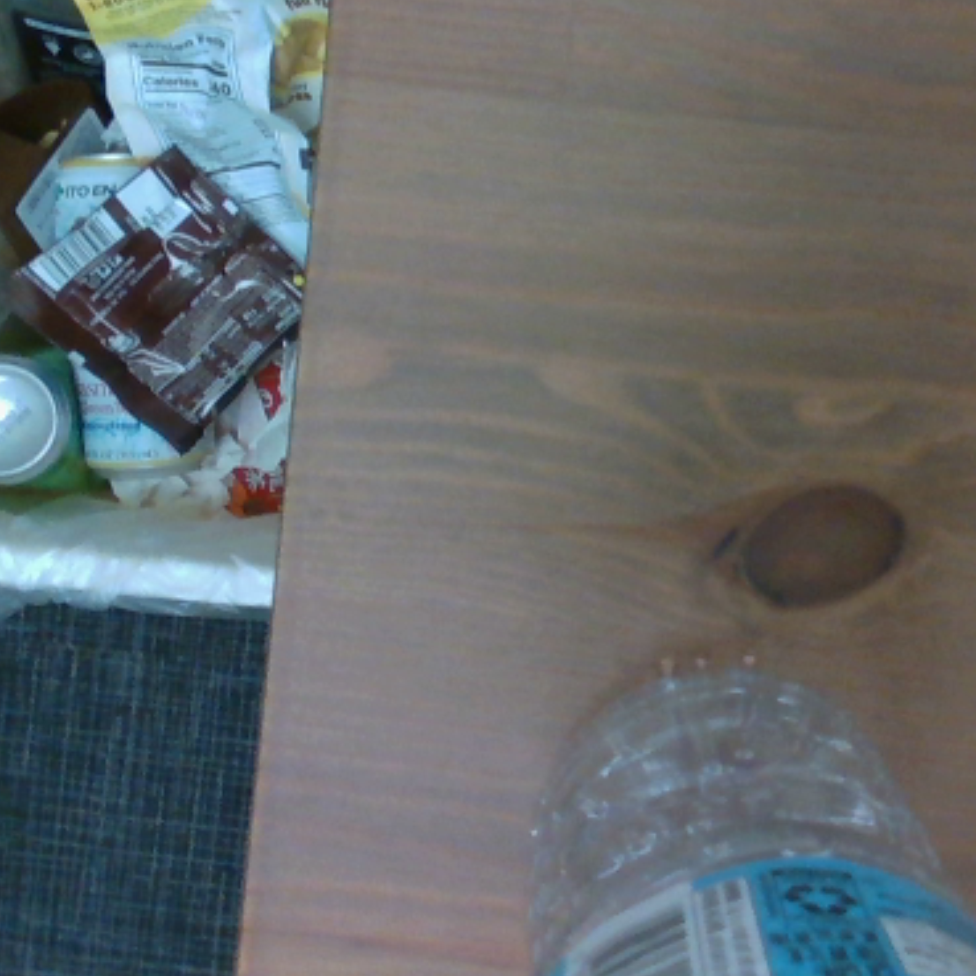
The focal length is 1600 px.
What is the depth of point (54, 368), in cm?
69.5
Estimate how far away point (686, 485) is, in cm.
28.1
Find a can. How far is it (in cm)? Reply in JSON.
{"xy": [14, 435], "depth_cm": 68.0}
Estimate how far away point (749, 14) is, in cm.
27.7
